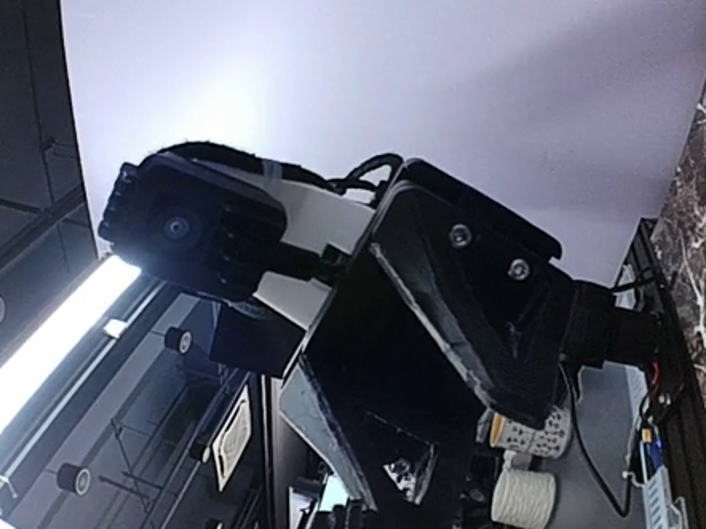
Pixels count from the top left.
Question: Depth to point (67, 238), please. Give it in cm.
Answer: 310 centimetres.

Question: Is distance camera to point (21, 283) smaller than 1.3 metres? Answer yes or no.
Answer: No.

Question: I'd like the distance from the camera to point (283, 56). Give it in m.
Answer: 0.70 metres.

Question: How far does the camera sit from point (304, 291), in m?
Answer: 0.20 metres.

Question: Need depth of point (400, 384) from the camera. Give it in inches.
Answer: 7 inches.

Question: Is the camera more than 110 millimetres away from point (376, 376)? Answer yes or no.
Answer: Yes.

